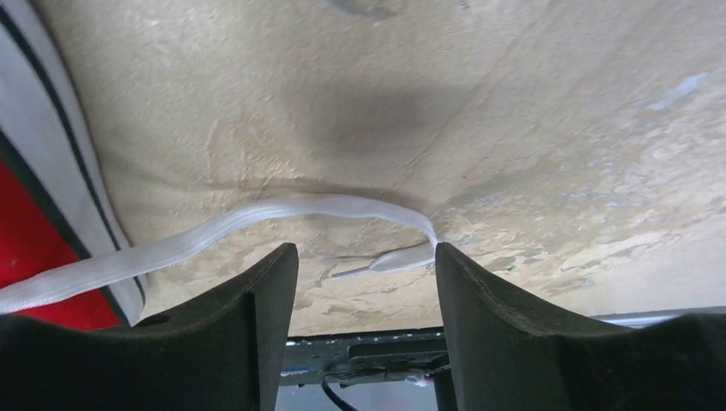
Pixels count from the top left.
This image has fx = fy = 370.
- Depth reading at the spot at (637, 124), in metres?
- 0.127 m
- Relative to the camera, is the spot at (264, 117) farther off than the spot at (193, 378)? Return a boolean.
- True
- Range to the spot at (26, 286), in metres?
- 0.101 m
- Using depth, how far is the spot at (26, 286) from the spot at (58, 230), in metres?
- 0.017 m
